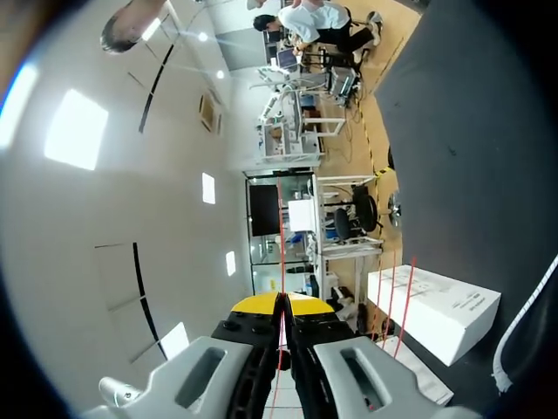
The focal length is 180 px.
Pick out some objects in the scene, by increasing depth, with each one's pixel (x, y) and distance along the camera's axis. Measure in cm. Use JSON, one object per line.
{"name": "black office chair", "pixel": [364, 219], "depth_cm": 151.9}
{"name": "white workbench", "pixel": [320, 255], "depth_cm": 179.6}
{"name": "white cardboard box", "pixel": [301, 212], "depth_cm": 211.2}
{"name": "black monitor", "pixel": [263, 200], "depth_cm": 219.9}
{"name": "white workbench", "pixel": [296, 147], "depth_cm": 437.6}

